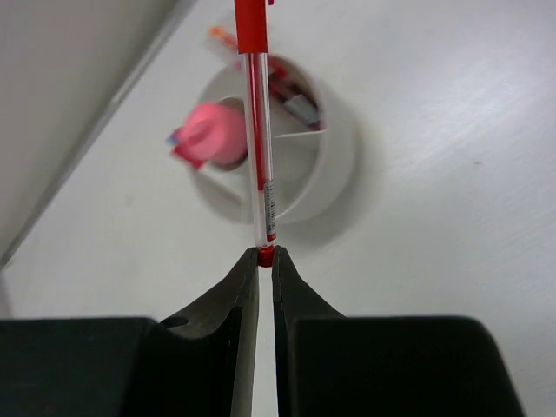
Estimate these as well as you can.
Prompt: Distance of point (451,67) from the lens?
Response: Approximately 29.4 centimetres.

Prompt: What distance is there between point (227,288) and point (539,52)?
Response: Approximately 30.7 centimetres.

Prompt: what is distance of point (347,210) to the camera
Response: Approximately 34.4 centimetres.

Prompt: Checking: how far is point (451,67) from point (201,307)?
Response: Approximately 30.7 centimetres.

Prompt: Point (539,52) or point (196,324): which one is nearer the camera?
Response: Point (196,324).

